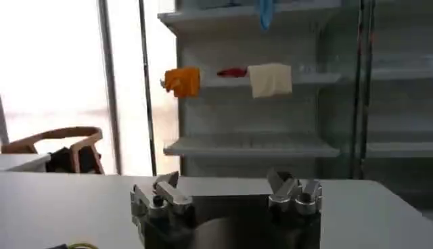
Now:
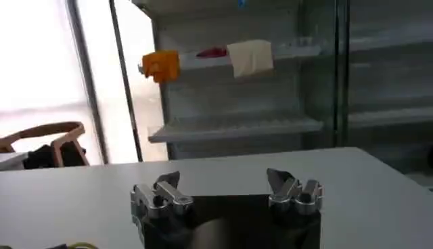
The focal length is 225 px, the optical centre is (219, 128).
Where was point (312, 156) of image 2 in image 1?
[328, 185]
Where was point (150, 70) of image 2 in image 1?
[171, 85]
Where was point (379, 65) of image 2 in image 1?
[401, 96]
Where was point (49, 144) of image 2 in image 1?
[68, 147]
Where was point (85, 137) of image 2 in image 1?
[102, 142]
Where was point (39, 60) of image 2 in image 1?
[69, 68]
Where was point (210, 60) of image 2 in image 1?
[230, 80]
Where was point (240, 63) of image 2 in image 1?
[259, 84]
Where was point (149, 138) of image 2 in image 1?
[164, 150]
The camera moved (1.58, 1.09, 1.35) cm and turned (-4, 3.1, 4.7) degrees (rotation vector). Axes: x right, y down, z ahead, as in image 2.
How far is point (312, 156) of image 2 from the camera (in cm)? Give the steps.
Match in image 1: (328, 185)
Lens distortion: small
With the camera's turn undone = (328, 185) rotated by (4, -3.1, -4.7) degrees = (315, 159)
Disparity in x = 315 - 312 = 3 px, too small to triangulate
Estimated depth ≈ 56.1 cm
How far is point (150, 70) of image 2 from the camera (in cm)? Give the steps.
Match in image 1: (171, 85)
Lens distortion: small
With the camera's turn undone = (171, 85) rotated by (4, -3.1, -4.7) degrees = (153, 73)
Disparity in x = 153 - 150 = 3 px, too small to triangulate
Estimated depth ≈ 111.9 cm
